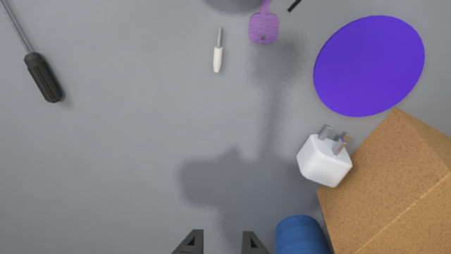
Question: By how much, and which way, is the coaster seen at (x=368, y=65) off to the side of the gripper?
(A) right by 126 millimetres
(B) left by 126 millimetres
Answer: A

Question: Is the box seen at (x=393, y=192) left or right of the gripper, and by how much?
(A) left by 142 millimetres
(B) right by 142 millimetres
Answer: B

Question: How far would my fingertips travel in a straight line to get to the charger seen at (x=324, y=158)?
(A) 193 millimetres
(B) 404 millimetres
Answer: A

